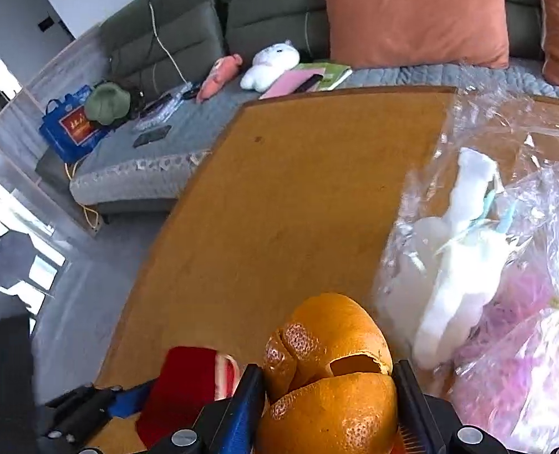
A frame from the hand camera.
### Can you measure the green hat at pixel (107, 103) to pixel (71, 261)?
Roughly 1.020 m in a straight line.

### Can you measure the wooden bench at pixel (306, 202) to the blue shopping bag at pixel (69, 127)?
Roughly 1.685 m in a straight line.

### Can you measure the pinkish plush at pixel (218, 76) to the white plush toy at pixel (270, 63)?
Roughly 0.269 m in a straight line.

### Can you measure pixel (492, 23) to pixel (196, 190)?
Roughly 0.929 m in a straight line.

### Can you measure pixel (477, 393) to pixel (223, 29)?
Roughly 1.531 m in a straight line.

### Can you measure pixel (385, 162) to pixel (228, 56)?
Roughly 1.184 m in a straight line.

